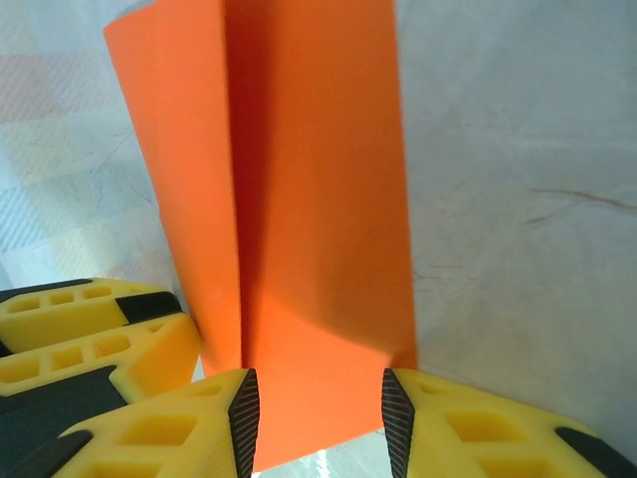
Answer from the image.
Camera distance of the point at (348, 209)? 3.2 inches
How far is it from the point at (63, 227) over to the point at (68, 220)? 0.8 inches
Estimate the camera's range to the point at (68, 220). 8.9 inches
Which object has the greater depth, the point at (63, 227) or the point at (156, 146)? the point at (63, 227)
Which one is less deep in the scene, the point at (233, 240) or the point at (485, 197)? the point at (485, 197)
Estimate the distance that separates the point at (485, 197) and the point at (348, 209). 1.1 inches
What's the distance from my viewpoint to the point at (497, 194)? 2.4 inches
